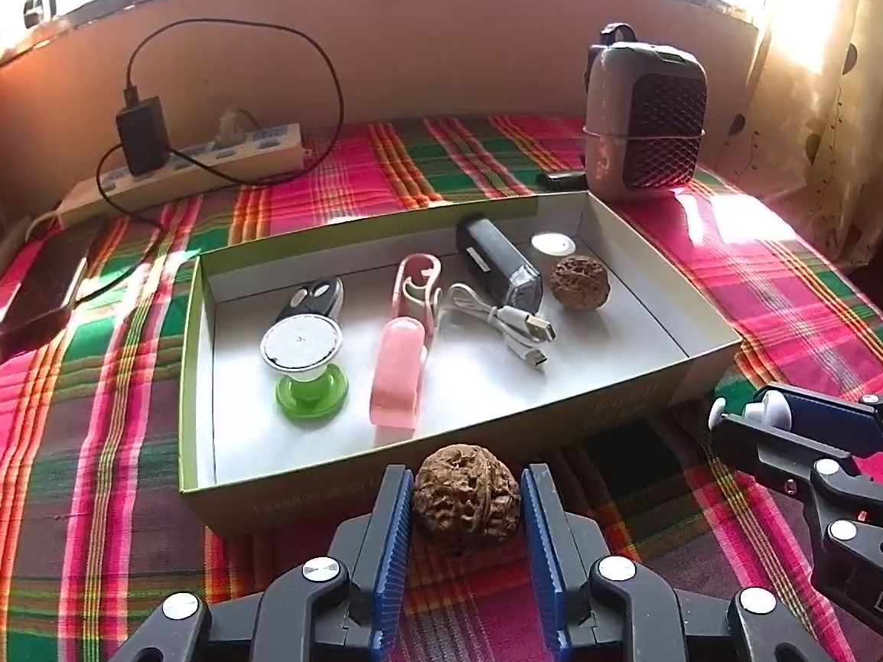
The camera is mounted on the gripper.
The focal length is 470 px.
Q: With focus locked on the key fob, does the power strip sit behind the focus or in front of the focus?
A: behind the focus
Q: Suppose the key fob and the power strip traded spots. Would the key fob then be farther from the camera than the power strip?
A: yes
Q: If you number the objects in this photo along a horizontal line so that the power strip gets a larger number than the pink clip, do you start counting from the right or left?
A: right
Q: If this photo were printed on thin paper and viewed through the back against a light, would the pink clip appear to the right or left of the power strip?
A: left
